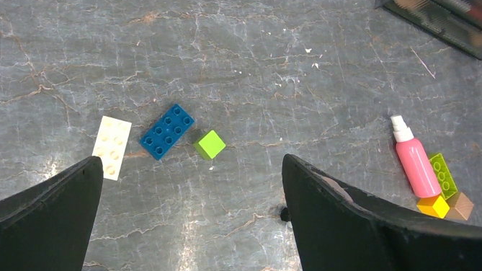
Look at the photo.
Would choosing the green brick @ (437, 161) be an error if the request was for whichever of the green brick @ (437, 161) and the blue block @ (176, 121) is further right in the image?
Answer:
No
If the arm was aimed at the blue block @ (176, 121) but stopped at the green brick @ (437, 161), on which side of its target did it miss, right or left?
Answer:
Right
